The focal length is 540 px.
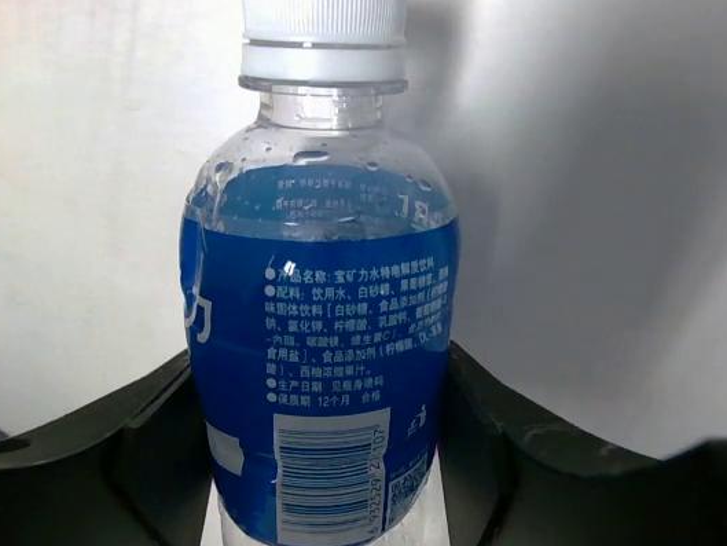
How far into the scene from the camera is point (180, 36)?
0.153m

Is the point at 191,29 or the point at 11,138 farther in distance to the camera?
the point at 11,138

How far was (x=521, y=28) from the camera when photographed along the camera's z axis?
13.5 cm

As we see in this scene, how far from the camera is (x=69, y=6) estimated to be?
15.7 cm

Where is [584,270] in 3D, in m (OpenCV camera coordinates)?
(0.063, -0.001, 0.156)

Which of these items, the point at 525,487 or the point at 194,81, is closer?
the point at 525,487

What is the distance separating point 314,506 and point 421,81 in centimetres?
10.8

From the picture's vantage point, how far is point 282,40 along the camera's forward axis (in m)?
0.090

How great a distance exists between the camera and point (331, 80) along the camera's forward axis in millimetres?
92

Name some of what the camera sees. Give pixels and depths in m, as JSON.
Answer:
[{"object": "white cap", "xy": [325, 15], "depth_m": 0.087}]

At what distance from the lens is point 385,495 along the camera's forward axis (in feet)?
0.348

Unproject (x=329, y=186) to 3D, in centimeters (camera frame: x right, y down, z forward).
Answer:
(-0.6, -1.4, 8.9)

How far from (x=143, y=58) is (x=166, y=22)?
0.043 feet

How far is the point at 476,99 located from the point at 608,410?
0.345 ft

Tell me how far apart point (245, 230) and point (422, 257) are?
30 millimetres

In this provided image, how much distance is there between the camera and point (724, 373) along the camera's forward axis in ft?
0.521

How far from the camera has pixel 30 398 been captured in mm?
228
